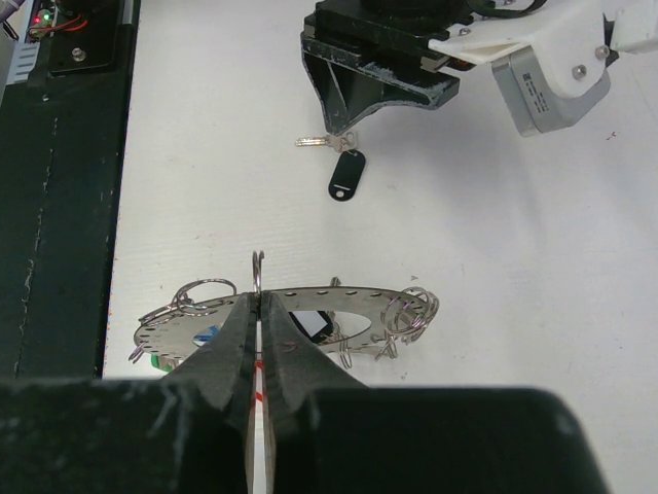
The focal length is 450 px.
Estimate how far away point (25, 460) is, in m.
0.030
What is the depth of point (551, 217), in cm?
33.3
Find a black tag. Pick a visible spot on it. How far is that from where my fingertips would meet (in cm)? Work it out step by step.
Where the fingertips would meet: at (260, 304), depth ≈ 14.9 cm
Black tag: at (352, 160), depth ≈ 36.5 cm
Ahead = object depth - fingertip depth = 36.5 - 14.9 = 21.6 cm
Right of the fingertips ≈ 7.4 cm
Down from the fingertips ≈ -9.2 cm
Straight-line distance = √(ahead² + right² + down²) = √(21.6² + 7.4² + (-9.2)²) = 24.6 cm
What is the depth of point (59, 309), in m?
0.345
